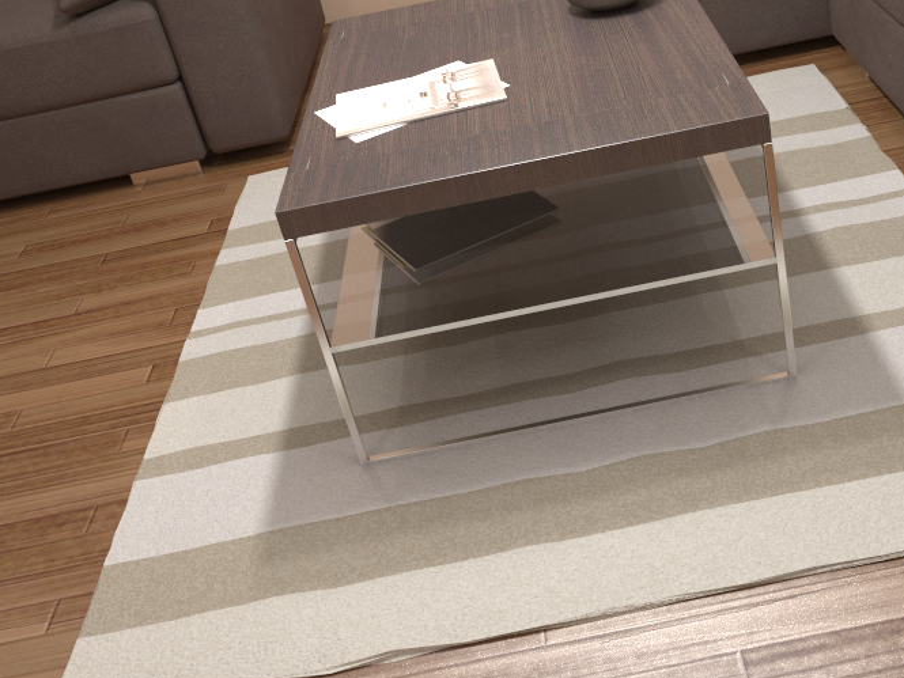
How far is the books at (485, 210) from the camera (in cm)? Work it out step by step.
Opposite edges: (417, 218), (538, 193)
Actual size ≈ 26.6 cm
Size in the image = √((538 - 417)² + (218 - 193)²) = 124 px
Focal length ≈ 1210 px
Depth = focal length · actual size / size in the image = 1210 · 26.6 / 124 = 259.6 cm
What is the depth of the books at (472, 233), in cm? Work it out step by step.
Opposite edges: (377, 245), (557, 207)
Actual size ≈ 38.5 cm
Size in the image = √((557 - 377)² + (245 - 207)²) = 184 px
Depth = focal length · actual size / size in the image = 1210 · 38.5 / 184 = 253.2 cm
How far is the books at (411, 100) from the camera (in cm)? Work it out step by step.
Opposite edges: (325, 122), (499, 76)
Actual size ≈ 35.7 cm
Size in the image = √((499 - 325)² + (122 - 76)²) = 180 px
Depth = focal length · actual size / size in the image = 1210 · 35.7 / 180 = 240.0 cm
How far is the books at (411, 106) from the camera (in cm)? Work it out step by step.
Opposite edges: (322, 119), (498, 72)
Actual size ≈ 36.5 cm
Size in the image = √((498 - 322)² + (119 - 72)²) = 182 px
Depth = focal length · actual size / size in the image = 1210 · 36.5 / 182 = 242.7 cm
